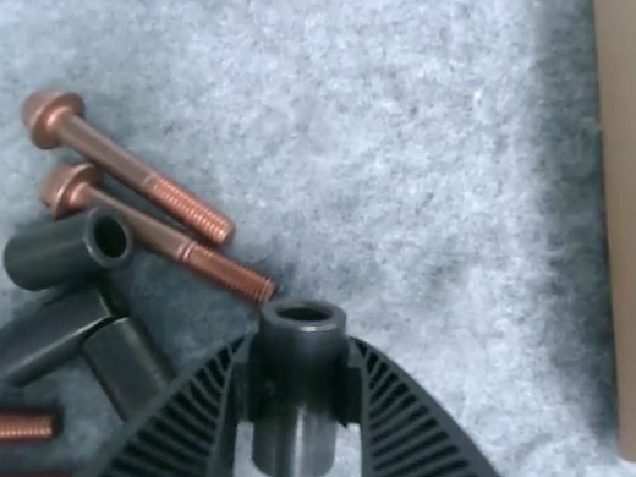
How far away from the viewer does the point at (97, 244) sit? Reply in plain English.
The point at (97, 244) sits 14.8 centimetres from the camera.
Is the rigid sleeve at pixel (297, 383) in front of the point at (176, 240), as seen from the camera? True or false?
true
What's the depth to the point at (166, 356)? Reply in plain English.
The point at (166, 356) sits 15.2 centimetres from the camera.
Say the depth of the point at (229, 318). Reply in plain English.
The camera depth at the point at (229, 318) is 15.8 centimetres.
